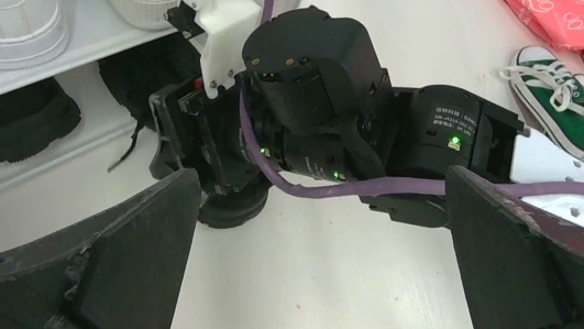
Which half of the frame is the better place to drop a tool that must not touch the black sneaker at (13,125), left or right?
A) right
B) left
A
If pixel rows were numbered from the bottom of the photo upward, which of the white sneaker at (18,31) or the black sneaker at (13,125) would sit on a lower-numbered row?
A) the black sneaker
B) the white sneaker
A
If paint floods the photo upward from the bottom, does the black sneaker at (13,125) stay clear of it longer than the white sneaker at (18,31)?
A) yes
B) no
B
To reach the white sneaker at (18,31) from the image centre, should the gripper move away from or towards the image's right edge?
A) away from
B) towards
A
